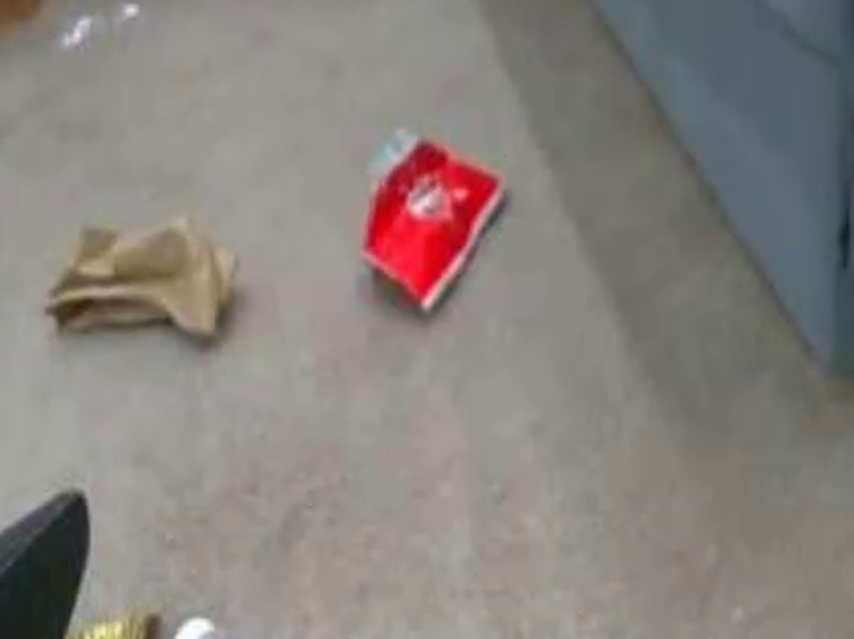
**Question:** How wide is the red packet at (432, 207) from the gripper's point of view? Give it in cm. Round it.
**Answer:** approximately 9cm

